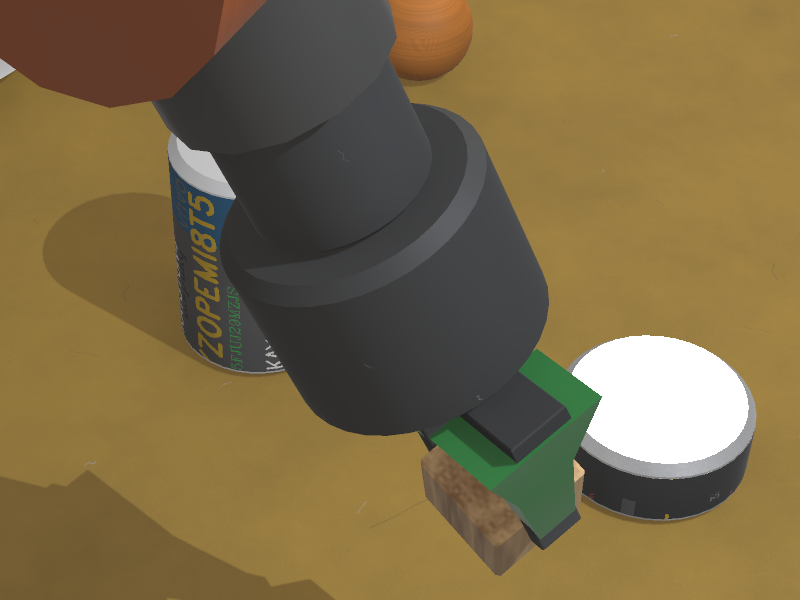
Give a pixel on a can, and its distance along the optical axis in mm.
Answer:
(663, 428), 768 mm

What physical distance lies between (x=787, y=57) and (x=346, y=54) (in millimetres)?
626

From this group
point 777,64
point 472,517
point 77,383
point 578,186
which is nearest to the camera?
point 472,517

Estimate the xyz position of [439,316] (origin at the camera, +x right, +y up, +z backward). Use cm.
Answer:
(1.1, -0.5, -50.2)

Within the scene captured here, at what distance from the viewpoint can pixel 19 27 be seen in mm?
433

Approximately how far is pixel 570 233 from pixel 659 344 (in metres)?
0.125

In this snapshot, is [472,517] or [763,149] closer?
[472,517]

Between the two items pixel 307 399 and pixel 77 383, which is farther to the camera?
pixel 77 383

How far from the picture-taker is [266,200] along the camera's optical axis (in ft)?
1.603

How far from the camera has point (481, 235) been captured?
0.503 m

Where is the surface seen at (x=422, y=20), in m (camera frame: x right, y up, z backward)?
(0.012, 0.148, -0.970)

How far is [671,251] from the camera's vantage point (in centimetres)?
90.7

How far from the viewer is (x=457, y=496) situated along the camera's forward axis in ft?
1.916

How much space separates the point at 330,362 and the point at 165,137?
1.570 ft

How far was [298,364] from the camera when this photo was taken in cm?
52.2

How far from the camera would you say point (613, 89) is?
1008mm

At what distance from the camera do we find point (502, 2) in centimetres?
107.0

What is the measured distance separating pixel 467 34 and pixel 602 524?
324mm
